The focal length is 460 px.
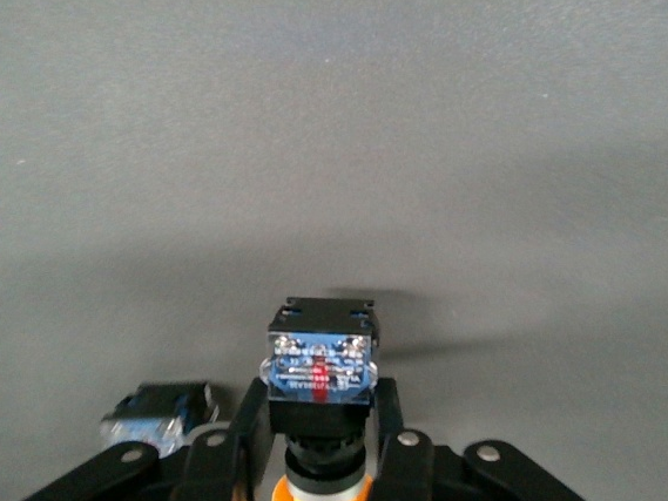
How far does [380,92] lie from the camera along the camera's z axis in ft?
0.531

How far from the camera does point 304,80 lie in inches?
6.46

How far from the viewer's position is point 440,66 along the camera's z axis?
157mm

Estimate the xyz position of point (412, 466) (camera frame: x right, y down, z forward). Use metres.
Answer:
(0.018, 0.050, 0.104)

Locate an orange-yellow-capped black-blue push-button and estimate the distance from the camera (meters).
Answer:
[321,372], 0.146 meters

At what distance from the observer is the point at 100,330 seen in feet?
0.668

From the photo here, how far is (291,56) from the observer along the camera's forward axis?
0.162m

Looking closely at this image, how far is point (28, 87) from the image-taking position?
178mm

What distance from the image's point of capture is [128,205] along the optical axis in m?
0.186

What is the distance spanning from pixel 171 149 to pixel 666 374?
0.214 meters

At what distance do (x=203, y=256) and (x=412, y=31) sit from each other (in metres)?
0.117

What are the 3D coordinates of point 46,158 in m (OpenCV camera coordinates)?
(-0.116, -0.037, 0.185)

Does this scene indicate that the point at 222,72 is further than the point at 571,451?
No

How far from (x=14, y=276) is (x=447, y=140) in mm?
193

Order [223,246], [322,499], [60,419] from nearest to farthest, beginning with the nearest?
[322,499] → [223,246] → [60,419]

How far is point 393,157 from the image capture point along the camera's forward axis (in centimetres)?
16.7

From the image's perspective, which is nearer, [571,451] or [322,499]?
[322,499]

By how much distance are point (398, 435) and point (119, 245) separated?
0.455 ft
